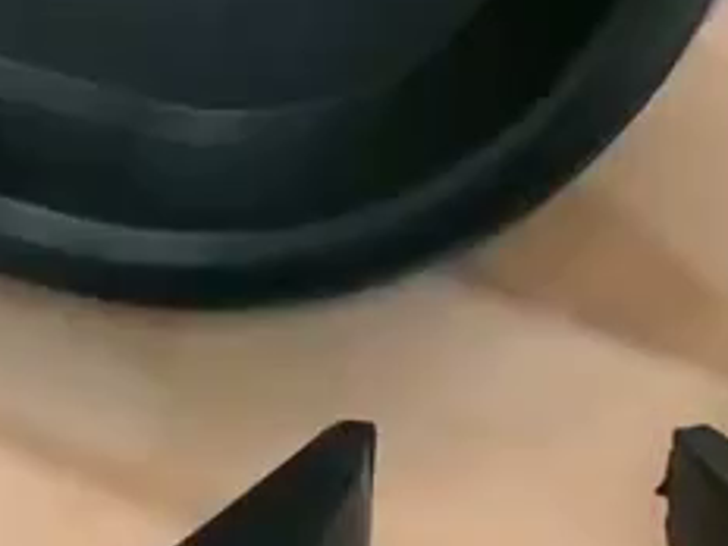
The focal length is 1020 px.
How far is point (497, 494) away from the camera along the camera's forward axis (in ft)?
0.498

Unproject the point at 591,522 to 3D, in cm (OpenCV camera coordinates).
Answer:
(3.5, 3.8, 15.2)

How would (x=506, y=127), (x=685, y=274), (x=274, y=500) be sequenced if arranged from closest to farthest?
(x=274, y=500)
(x=506, y=127)
(x=685, y=274)

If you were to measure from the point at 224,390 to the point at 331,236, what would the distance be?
0.035 meters

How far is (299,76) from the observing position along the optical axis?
0.452 feet

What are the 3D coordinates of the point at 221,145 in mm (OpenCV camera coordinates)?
(-19, -17, 141)

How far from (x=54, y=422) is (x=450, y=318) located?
0.061 meters

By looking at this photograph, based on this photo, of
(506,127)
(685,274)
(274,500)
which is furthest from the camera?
(685,274)

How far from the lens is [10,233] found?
135 millimetres

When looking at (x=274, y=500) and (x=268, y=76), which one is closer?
(x=274, y=500)

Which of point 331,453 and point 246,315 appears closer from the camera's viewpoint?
point 331,453

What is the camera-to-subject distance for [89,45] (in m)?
0.139

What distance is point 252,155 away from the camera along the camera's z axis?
0.461 feet

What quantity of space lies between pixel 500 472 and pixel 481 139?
56mm

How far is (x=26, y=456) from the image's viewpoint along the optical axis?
157 millimetres

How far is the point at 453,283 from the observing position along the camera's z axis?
0.143 metres

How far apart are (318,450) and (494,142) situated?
0.139 feet

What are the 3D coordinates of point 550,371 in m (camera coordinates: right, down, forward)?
(0.027, 0.014, 0.146)

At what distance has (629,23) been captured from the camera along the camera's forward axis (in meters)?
0.109

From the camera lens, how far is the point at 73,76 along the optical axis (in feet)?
0.460

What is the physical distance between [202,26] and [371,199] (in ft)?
0.111

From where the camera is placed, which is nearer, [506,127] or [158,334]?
[506,127]

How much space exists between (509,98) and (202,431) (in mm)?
69
